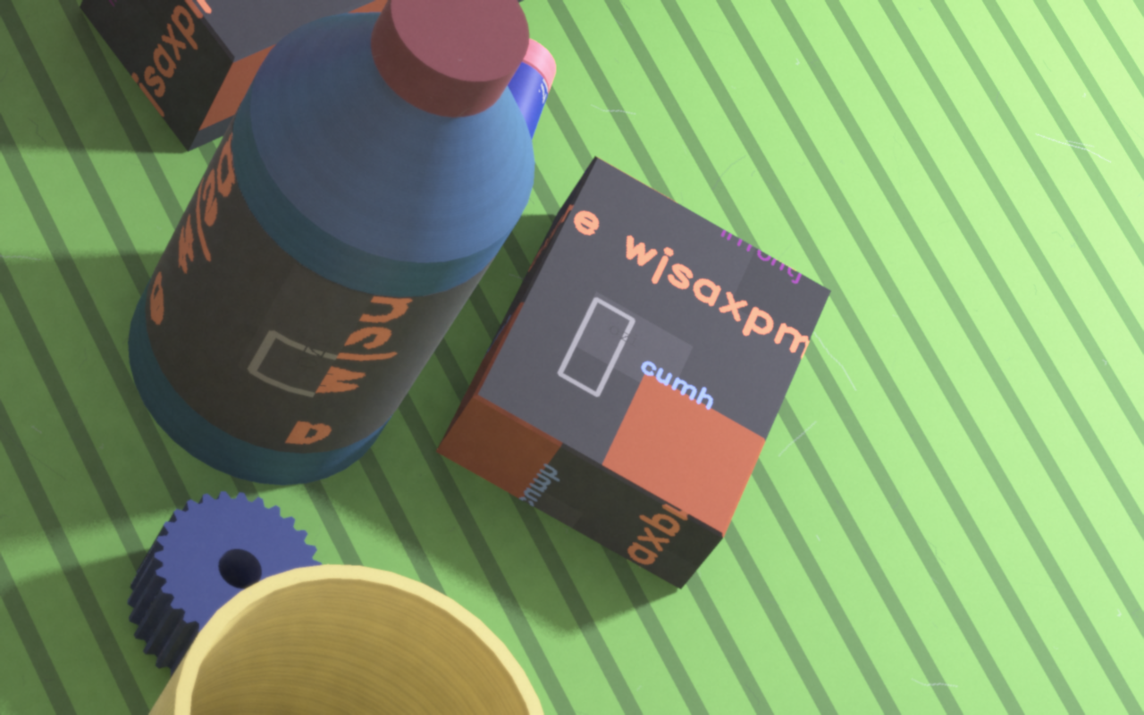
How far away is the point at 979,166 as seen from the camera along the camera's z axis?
3.293ft

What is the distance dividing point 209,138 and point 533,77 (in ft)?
0.27

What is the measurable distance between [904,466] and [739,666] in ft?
0.26

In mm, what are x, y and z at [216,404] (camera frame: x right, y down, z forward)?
(-79, 10, 851)

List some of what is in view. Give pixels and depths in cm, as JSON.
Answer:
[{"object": "bottle", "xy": [335, 236], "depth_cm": 79.3}]

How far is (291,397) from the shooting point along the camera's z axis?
84.1 centimetres

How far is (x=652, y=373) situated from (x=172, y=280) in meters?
0.12

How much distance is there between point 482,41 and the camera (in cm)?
77.9

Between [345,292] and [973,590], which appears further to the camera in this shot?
[973,590]

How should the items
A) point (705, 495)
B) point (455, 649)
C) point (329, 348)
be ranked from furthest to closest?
point (705, 495) > point (329, 348) > point (455, 649)

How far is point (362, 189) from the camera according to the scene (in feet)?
2.59

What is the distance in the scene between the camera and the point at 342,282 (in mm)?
804

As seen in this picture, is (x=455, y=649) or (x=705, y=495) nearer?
(x=455, y=649)

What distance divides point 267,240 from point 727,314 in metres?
0.15

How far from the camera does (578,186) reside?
0.92 metres

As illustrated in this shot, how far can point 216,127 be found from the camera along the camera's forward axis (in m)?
0.91

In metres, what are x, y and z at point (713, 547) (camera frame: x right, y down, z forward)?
(0.033, 0.044, 0.881)

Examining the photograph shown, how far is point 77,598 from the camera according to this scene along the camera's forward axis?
33.01 inches
